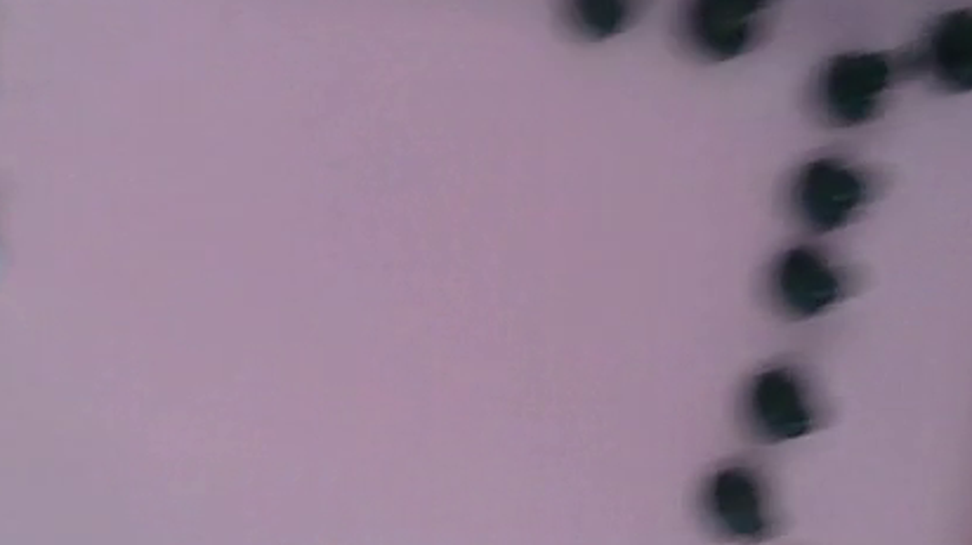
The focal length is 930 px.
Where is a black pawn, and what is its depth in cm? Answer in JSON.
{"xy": [779, 404], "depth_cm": 20.4}
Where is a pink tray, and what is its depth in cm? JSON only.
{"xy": [376, 326], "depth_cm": 21.1}
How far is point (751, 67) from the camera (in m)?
0.202
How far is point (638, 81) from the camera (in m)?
0.204
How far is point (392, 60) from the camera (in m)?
0.207
